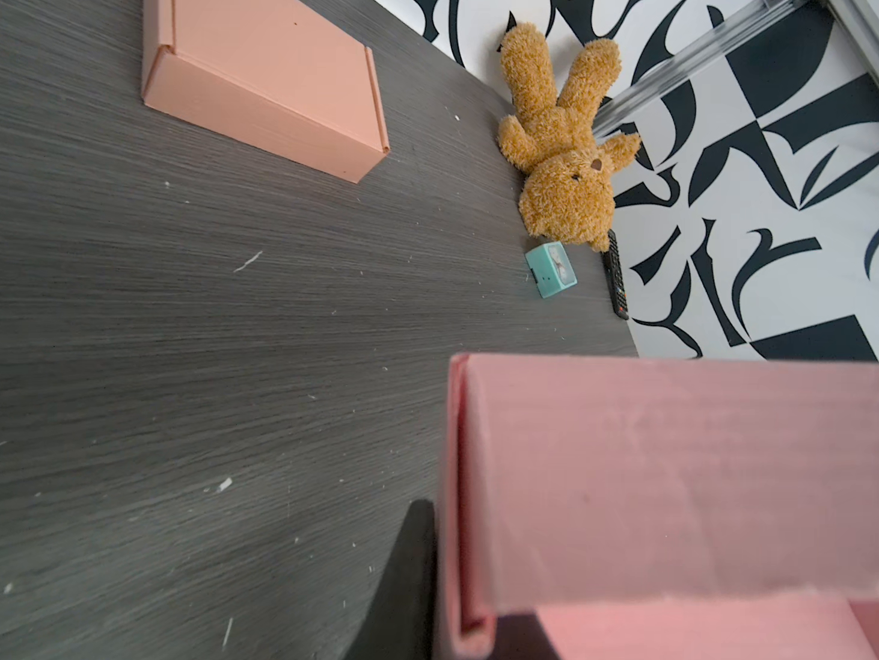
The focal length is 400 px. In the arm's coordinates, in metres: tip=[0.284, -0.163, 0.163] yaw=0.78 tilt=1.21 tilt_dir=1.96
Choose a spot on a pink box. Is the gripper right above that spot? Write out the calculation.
Pink box: at (718, 515)
Going straight down, the gripper lands at: (443, 527)
Error right in the picture ≈ -0.008 m, ignoring height (the point only appears right of the landing spot because of the viewpoint)
Error up in the picture ≈ -0.004 m
Picture right, in the arm's axes = (cos(yaw), sin(yaw)) = (cos(0.78), sin(0.78)) = (0.711, 0.703)
Picture up, in the arm's axes = (-sin(yaw), cos(yaw)) = (-0.703, 0.711)
Move = error right × picture right + error up × picture up = -0.008 × (0.711, 0.703) + (-0.004) × (-0.703, 0.711) = (-0.003, -0.008) m
Goal = tip + move = (0.284, -0.163) + (-0.003, -0.008) = (0.281, -0.171) m
Length of the move = √((-0.003)² + (-0.008)²) = 0.009 m
Lined up (within 0.02 m)? 0.009 < 0.02, so yes
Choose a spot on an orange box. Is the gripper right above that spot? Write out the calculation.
Orange box: at (254, 68)
Going straight down, the gripper lands at: (443, 527)
Error right in the picture ≈ -0.061 m
Error up in the picture ≈ 0.232 m
Picture right, in the arm's axes = (cos(yaw), sin(yaw)) = (cos(0.78), sin(0.78)) = (0.711, 0.703)
Picture up, in the arm's axes = (-sin(yaw), cos(yaw)) = (-0.703, 0.711)
Move = error right × picture right + error up × picture up = -0.061 × (0.711, 0.703) + 0.232 × (-0.703, 0.711) = (-0.206, 0.122) m
Goal = tip + move = (0.284, -0.163) + (-0.206, 0.122) = (0.078, -0.041) m
Length of the move = √((-0.206)² + 0.122²) = 0.239 m
Lined up (within 0.02 m)? 0.239 ≥ 0.02, so no
